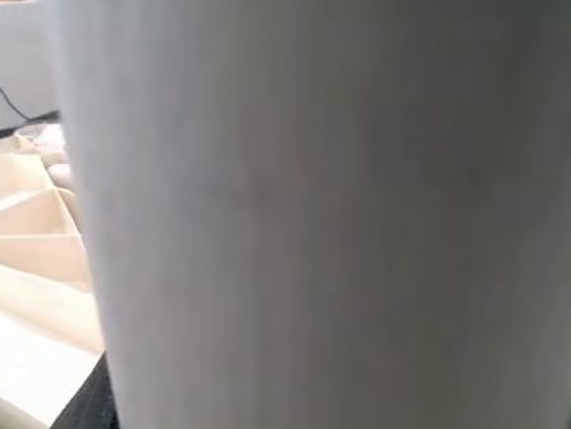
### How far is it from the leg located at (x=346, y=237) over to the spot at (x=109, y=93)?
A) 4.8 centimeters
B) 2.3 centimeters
B

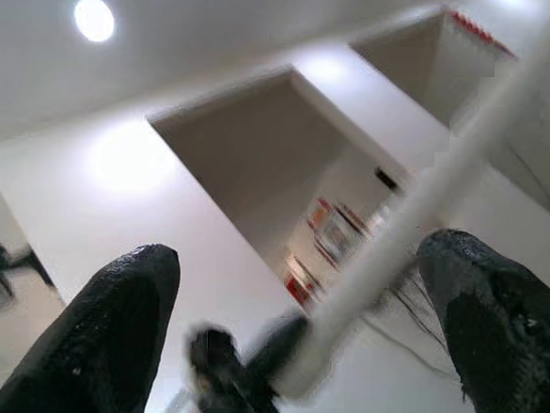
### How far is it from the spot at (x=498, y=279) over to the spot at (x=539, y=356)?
1.4 centimeters

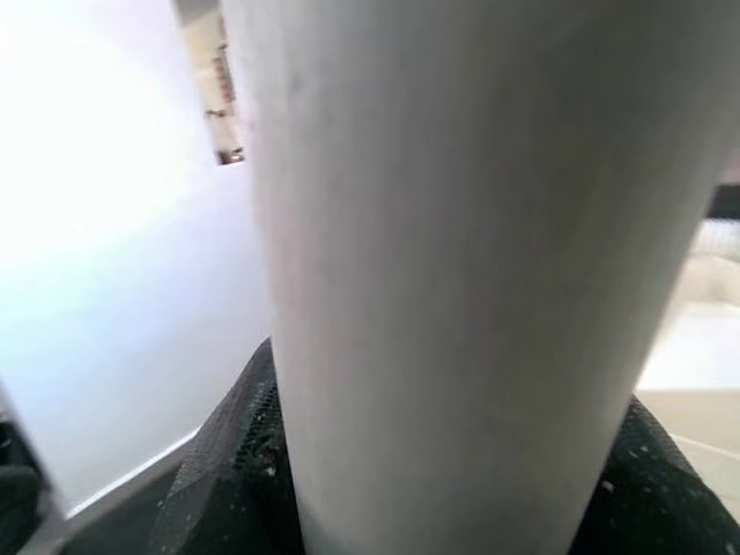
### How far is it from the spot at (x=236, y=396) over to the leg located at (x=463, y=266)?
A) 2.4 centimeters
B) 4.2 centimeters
B

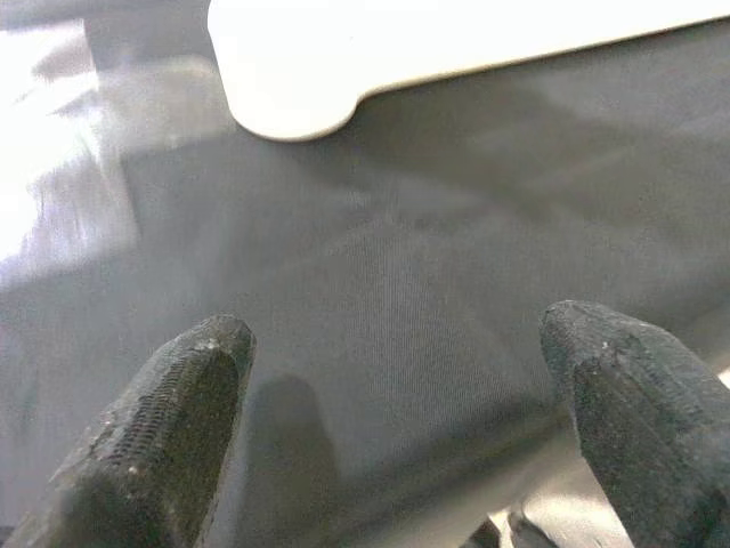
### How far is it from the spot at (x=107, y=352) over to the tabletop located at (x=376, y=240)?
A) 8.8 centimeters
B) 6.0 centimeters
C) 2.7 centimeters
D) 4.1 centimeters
A

